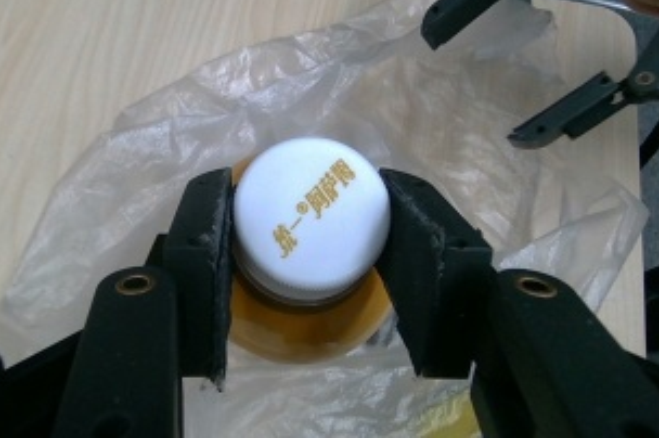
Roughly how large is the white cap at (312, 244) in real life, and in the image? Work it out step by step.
Actual size ≈ 3.3 cm
Endpoints: (312, 139), (312, 302)
Size in pixels = 302 − 139 = 163 px
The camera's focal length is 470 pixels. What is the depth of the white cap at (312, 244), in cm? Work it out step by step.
Distance = focal length × actual size / size in pixels = 470 × 3.3 / 163 = 9.5 cm
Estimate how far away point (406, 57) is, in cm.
31.7
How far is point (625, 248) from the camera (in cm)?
21.9
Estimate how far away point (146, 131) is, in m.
0.23
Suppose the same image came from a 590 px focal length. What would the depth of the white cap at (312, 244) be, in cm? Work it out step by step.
Distance = focal length × actual size / size in pixels = 590 × 3.3 / 163 = 11.9 cm
